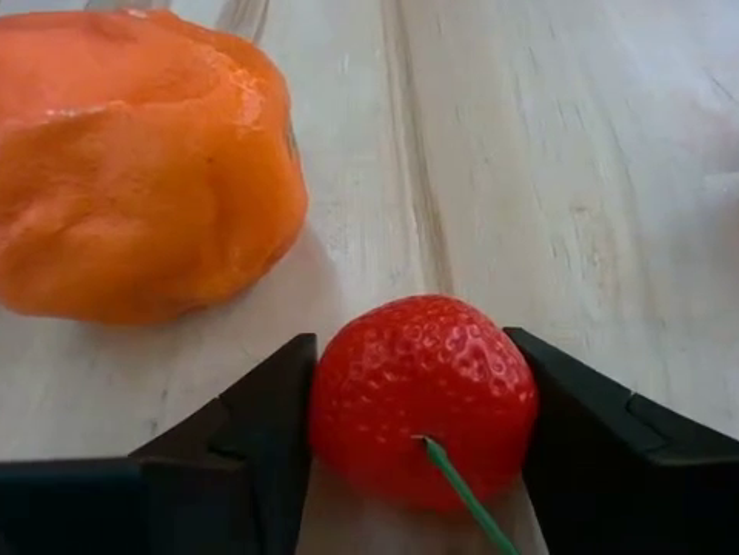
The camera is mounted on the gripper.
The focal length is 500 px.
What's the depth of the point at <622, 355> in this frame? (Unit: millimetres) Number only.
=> 111
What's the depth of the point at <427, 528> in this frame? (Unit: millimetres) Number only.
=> 96
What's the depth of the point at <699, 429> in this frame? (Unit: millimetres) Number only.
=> 65
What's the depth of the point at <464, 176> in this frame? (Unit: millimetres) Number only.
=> 146
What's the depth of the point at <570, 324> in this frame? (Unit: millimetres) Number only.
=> 117
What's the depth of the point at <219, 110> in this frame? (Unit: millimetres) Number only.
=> 88
